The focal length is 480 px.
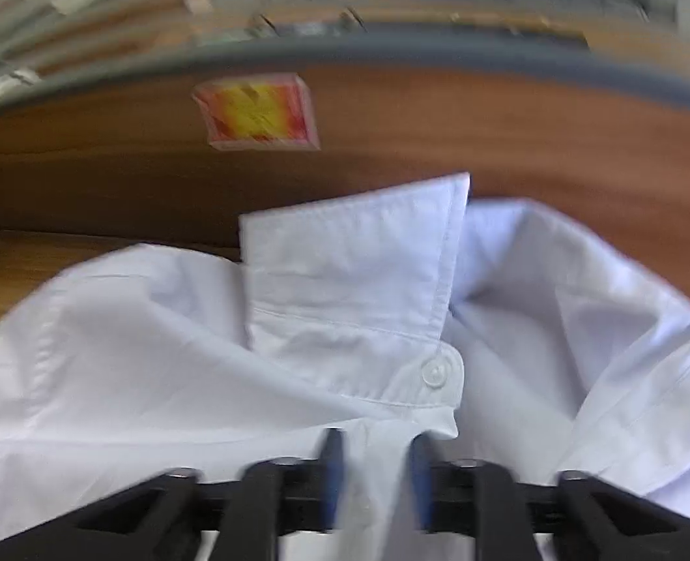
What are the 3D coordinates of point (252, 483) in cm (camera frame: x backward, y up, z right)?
(-7.6, -3.4, -1.6)

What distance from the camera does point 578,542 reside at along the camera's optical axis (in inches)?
2.23

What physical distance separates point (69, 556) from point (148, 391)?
11.4 cm

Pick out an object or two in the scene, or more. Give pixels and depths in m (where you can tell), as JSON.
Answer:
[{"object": "button", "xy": [434, 372]}, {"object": "white button-up shirt", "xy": [129, 355], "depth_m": 0.158}]

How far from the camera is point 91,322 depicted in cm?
16.0

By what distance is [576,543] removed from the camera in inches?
2.24

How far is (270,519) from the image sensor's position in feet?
0.208

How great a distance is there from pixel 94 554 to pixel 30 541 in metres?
0.011

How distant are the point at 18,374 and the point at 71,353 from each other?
31 millimetres

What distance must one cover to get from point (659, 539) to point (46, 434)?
195mm

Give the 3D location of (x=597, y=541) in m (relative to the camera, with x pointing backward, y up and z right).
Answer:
(-0.052, -0.035, 0.034)

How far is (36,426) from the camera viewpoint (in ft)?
0.513

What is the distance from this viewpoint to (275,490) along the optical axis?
2.91 inches

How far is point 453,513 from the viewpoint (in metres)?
0.078

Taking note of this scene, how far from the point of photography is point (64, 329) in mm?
160
